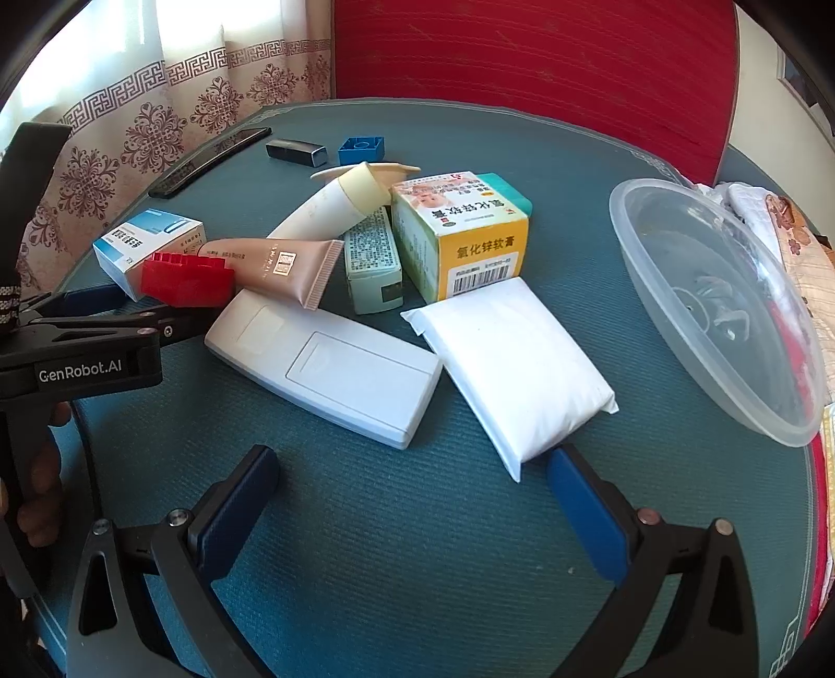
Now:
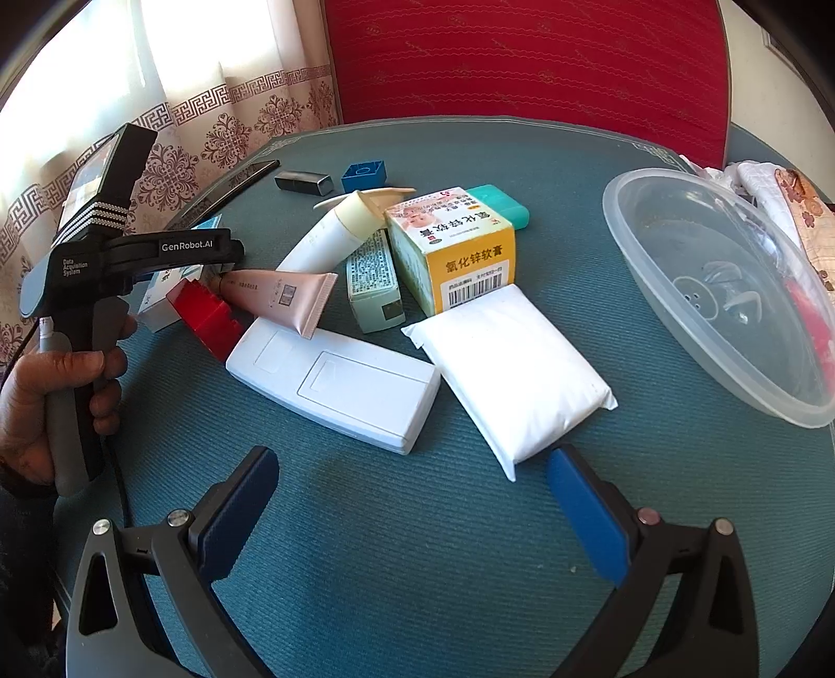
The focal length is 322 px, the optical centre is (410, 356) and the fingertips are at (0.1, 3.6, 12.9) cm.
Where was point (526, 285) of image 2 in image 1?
[528, 279]
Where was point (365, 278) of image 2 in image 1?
[364, 255]
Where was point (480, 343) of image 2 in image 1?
[486, 335]
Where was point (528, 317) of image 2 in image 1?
[535, 313]
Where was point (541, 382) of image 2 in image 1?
[549, 380]
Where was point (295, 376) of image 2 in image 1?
[284, 358]
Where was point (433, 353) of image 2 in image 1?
[435, 342]
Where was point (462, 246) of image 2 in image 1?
[475, 232]
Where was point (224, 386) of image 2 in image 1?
[200, 364]
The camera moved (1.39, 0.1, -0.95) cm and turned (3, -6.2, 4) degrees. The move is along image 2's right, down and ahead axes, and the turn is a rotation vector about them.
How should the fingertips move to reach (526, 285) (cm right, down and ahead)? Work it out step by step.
Same point in image 1: (528, 279)
Lens distortion: small
Corrected for the turn = (528, 279) rotated by (-3, 6.2, -4) degrees = (562, 284)
Shift in x = 562 − 526 = 36 px
Pixels from centre = 562 − 410 = 152 px
Depth = (focal length × move right − pixels from centre × move ahead) ÷ shift = (322 × 1.39 − 152 × (-0.95)) ÷ 36 = (447.58 − (-144.4)) ÷ 36 = 591.98 ÷ 36 = 16.4 cm
Right of the camera ≈ 6.3 cm
Down from the camera ≈ -3.9 cm
From the fingertips = (right, down, depth) − fingertips = (6.3, -3.9, 16.4) − (0.1, 3.6, 12.9) = (6.2, -7.5, 3.5) cm
Between the fingers? no
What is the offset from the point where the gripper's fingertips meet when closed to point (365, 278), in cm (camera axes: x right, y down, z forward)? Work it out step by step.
Same point in image 1: (364, 255)
Lens distortion: small
Corrected for the turn = (364, 255) rotated by (-3, 6.2, -4) degrees = (393, 276)
Shift in x = 393 − 365 = 28 px
Pixels from centre = 393 − 410 = -17 px
Depth = (focal length × move right − pixels from centre × move ahead) ÷ shift = (322 × 1.39 − (-17) × (-0.95)) ÷ 28 = (447.58 − 16.15) ÷ 28 = 431.43 ÷ 28 = 15.4 cm
Right of the camera ≈ -2.3 cm
Down from the camera ≈ -3.9 cm
From the fingertips = (right, down, depth) − fingertips = (-2.3, -3.9, 15.4) − (0.1, 3.6, 12.9) = (-2.4, -7.5, 2.5) cm
Between the fingers? no
